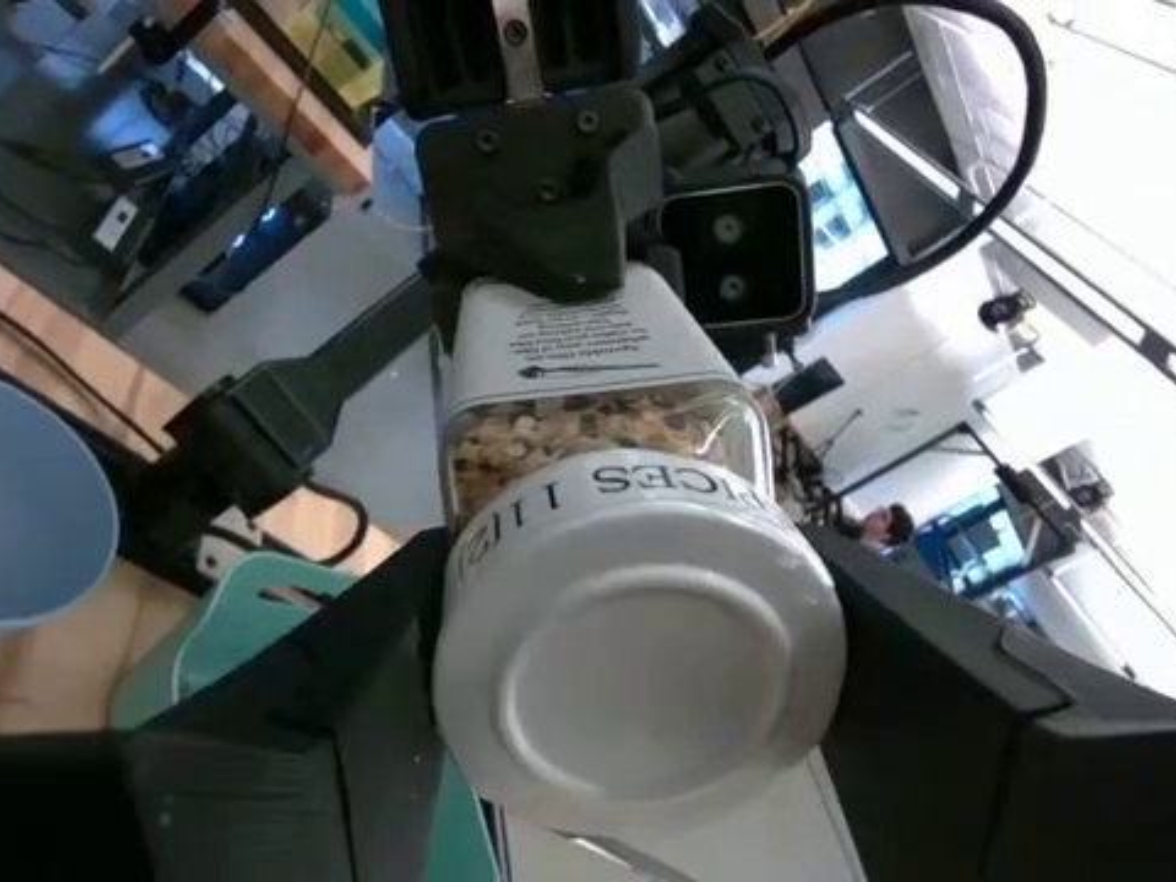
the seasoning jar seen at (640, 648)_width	3.9 cm
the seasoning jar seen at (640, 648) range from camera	8.4 cm
